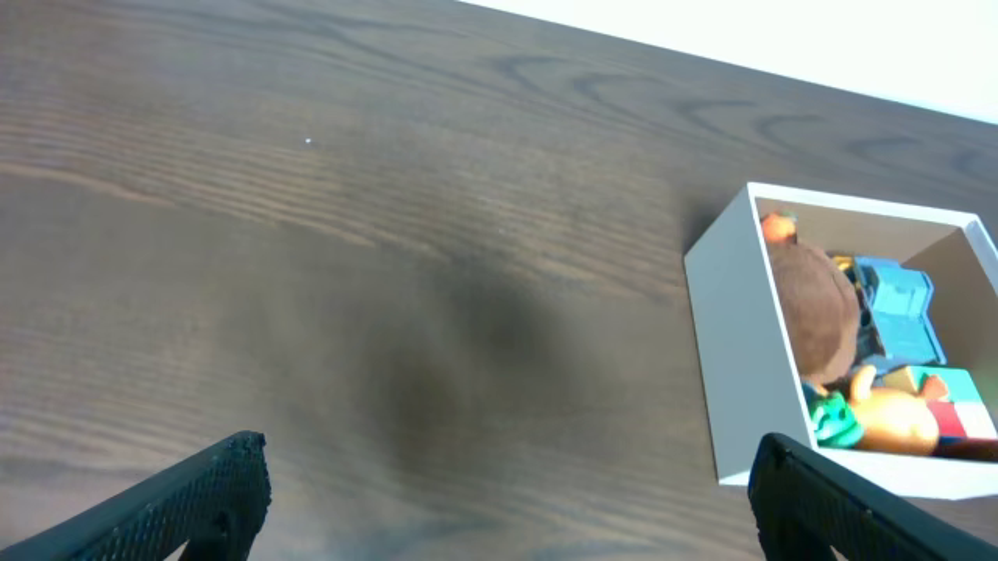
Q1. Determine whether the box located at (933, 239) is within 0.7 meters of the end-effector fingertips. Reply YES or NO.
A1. YES

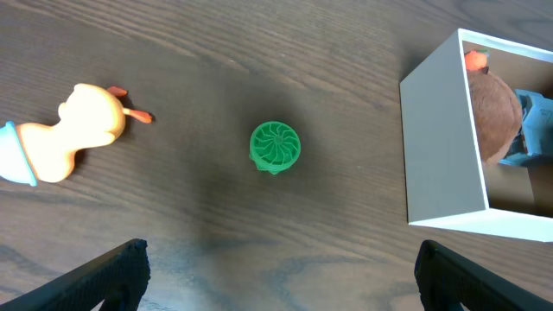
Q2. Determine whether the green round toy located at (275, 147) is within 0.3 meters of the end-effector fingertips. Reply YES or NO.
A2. YES

